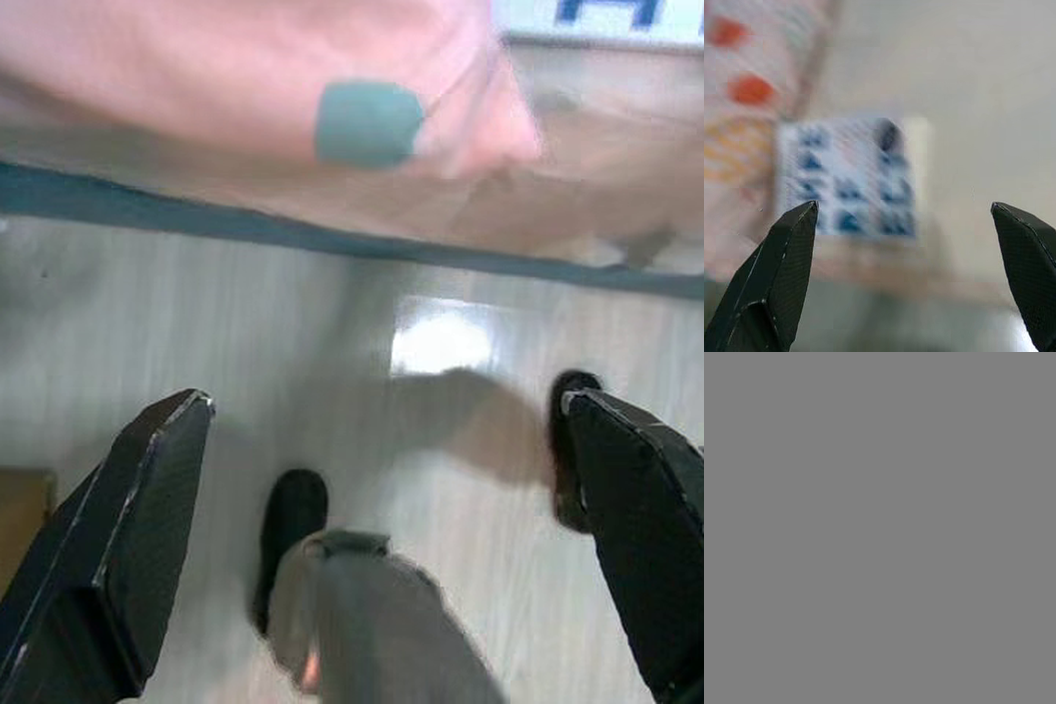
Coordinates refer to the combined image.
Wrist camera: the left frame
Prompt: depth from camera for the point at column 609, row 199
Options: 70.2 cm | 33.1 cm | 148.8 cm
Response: 33.1 cm

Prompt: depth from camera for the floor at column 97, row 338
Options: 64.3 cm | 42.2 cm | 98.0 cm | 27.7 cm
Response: 64.3 cm

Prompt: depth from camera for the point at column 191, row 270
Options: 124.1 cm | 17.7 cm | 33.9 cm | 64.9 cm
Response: 64.9 cm

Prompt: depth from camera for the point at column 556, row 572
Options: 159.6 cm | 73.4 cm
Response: 73.4 cm

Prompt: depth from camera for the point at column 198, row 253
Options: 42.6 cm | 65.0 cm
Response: 65.0 cm

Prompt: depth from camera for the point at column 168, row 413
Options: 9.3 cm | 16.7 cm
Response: 9.3 cm

